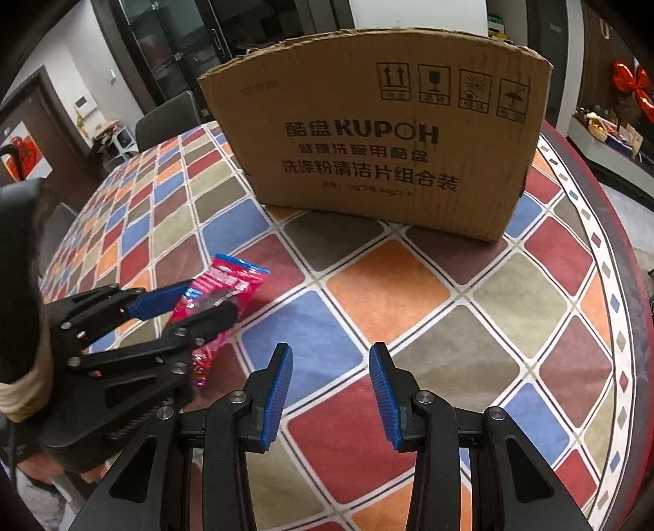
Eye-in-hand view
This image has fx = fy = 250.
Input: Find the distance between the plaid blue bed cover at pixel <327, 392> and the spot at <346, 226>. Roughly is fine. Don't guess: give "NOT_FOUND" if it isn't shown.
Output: NOT_FOUND
Input: Between the brown cardboard box at pixel <380, 135> and the spot at <140, 171>, what's the distance? Roughly is fine. Don't guess: give "NOT_FOUND" if it isn't shown.
Output: About 683 mm.
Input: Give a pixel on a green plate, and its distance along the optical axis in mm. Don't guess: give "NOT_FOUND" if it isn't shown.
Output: NOT_FOUND
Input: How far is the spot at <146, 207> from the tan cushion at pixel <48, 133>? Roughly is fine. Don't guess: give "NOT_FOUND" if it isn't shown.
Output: NOT_FOUND
